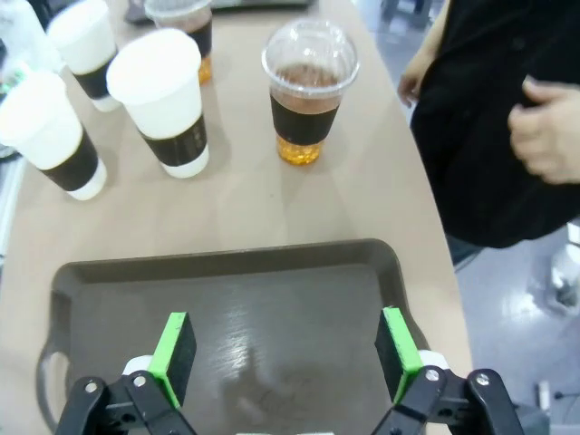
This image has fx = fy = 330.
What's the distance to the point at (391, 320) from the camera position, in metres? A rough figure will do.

0.12 metres

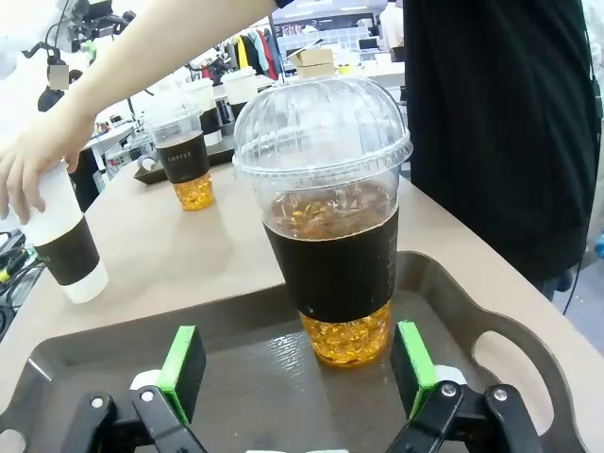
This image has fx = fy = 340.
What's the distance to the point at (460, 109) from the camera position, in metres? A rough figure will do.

0.35 metres

